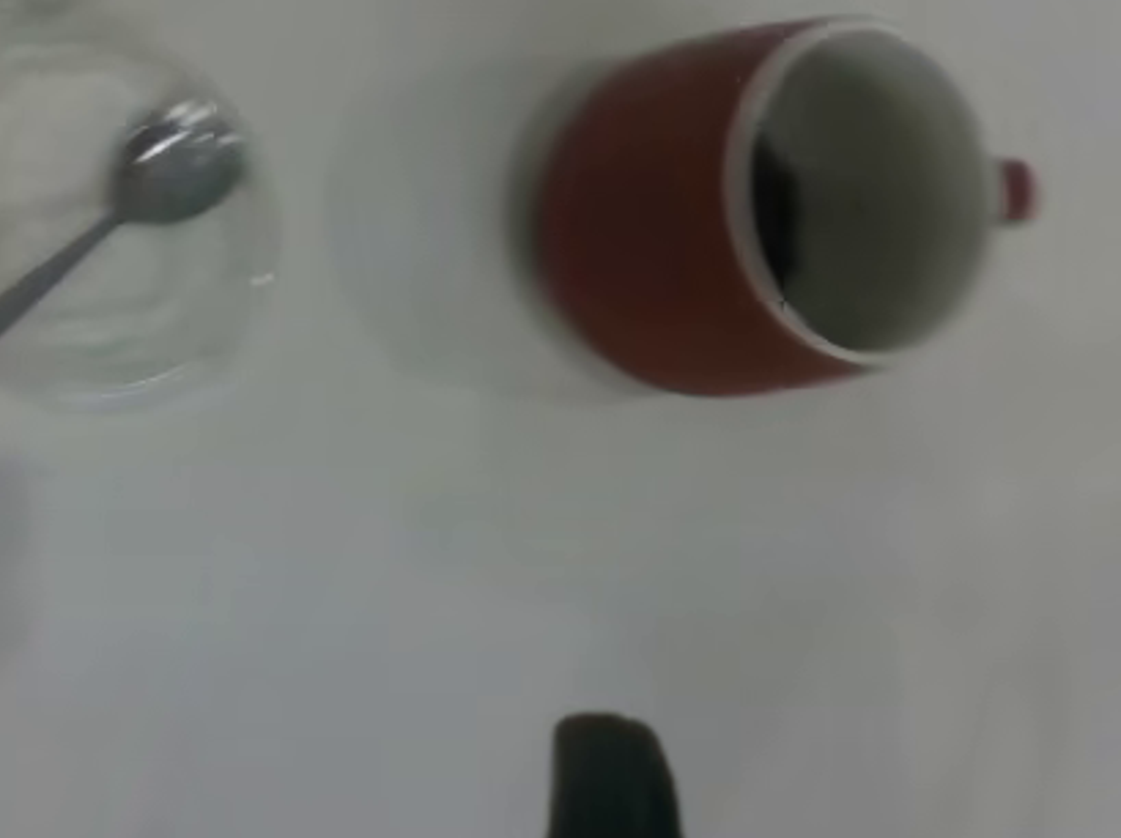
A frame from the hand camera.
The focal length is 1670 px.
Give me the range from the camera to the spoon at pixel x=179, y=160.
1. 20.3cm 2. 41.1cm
2

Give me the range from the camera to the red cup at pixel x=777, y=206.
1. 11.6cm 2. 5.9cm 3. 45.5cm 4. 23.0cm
3

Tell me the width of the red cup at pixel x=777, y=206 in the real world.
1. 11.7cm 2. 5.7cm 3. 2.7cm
1

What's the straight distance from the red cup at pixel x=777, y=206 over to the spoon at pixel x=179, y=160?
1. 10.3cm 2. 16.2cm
2

